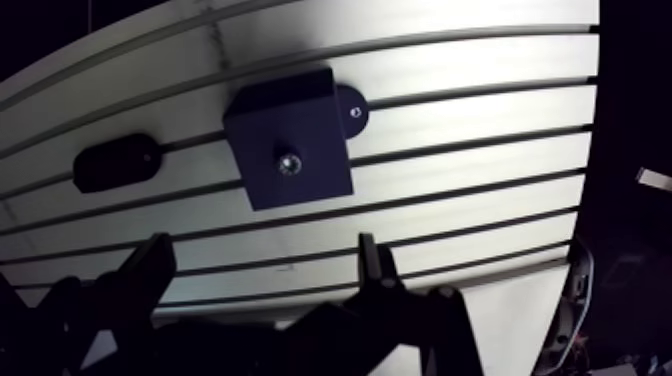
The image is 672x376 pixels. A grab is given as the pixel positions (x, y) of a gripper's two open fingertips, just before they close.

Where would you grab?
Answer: [[104, 130], [130, 191]]

